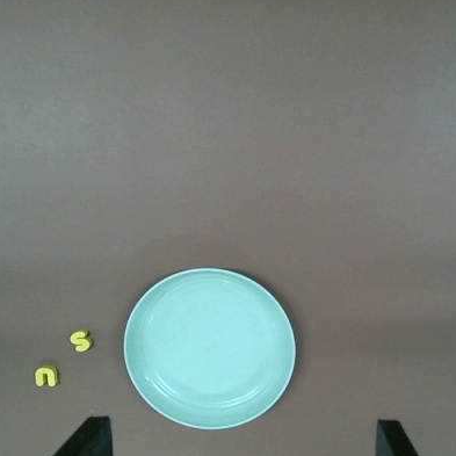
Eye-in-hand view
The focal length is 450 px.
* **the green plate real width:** 20.0 centimeters
